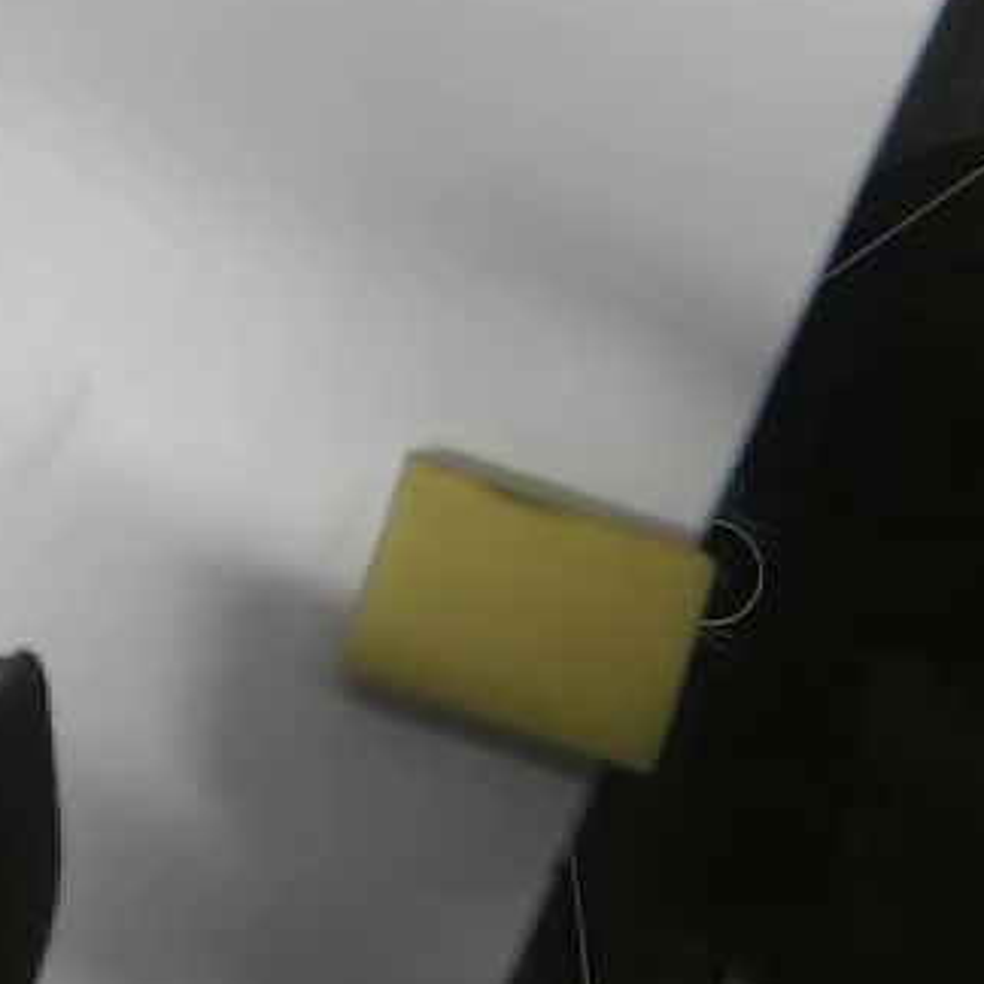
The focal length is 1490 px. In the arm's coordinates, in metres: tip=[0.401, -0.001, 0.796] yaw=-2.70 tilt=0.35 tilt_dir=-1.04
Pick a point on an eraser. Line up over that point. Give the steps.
Eraser: at (533, 611)
Spot straight below the gripper: (447, 697)
Gap right in the picture ≈ 0.008 m
Gap up in the picture ≈ 0.008 m
Picture right, in the arm's axes = (cos(yaw), sin(yaw)) = (cos(-2.70), sin(-2.70)) = (-0.904, -0.427)
Picture up, in the arm's axes = (-sin(yaw), cos(yaw)) = (0.427, -0.904)
Move = gap right · picture right + gap up · picture up = 0.008 · (-0.904, -0.427) + 0.008 · (0.427, -0.904) = (-0.004, -0.011) m
Goal = tip + move = (0.401, -0.001) + (-0.004, -0.011) = (0.397, -0.012) m
Distance to move = √((-0.004)² + (-0.011)²) = 0.012 m
Lined up already (within 0.02 m)? 0.012 < 0.02, so yes
